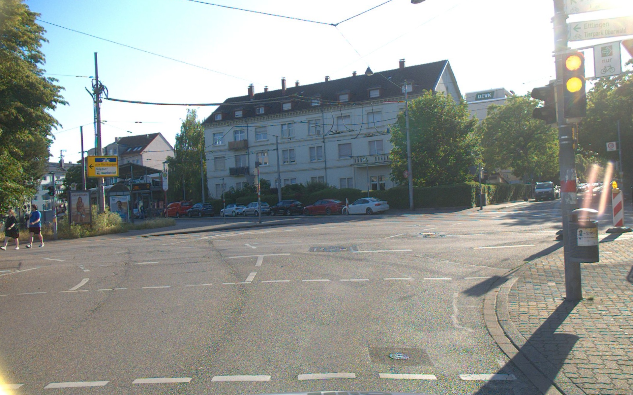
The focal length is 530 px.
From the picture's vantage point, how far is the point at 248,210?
57.8 m

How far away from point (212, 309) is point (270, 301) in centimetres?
82

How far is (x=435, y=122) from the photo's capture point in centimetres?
4830

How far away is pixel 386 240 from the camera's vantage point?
15.8m

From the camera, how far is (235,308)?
7.27 m

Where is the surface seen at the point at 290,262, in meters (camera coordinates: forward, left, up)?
(11.58, 0.68, -1.42)

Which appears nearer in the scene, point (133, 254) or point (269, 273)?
point (269, 273)

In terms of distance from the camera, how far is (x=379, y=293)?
810 centimetres

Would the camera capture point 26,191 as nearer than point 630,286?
No

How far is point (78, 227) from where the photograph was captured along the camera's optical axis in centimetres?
3058

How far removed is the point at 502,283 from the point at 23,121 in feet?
99.1

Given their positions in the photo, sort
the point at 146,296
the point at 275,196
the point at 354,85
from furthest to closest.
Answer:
the point at 354,85 → the point at 275,196 → the point at 146,296

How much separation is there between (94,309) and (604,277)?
767 centimetres

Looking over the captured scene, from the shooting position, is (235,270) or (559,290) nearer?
(559,290)

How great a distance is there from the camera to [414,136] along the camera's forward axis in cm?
4912

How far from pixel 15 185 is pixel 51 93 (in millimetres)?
6030

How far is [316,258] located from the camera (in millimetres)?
12061

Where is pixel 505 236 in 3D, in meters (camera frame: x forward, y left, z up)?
(15.73, -5.44, -1.19)

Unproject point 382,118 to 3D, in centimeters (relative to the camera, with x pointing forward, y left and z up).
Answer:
(6773, -780, 915)

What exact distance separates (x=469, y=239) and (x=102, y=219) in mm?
23828

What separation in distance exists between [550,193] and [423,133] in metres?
19.8

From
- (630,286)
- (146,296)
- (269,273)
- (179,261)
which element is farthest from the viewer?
(179,261)

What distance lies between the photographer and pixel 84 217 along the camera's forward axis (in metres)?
31.5
